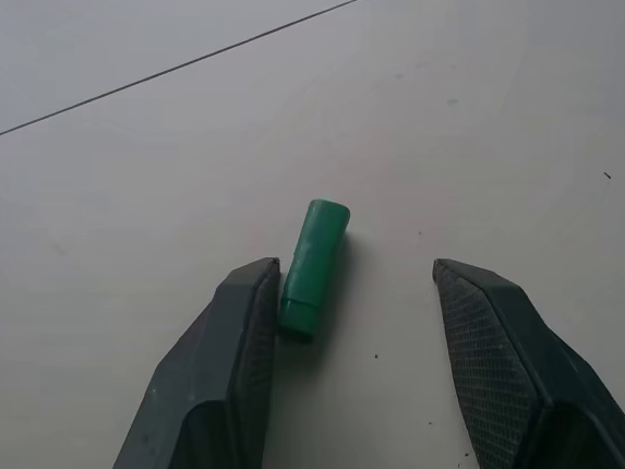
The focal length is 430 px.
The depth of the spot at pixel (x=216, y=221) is 0.114 m.
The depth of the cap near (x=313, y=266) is 0.097 m.
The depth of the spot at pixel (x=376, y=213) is 0.113 m.
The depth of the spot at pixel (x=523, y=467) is 0.062 m.
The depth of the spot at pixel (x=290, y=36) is 0.156 m.
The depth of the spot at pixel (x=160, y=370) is 0.065 m.
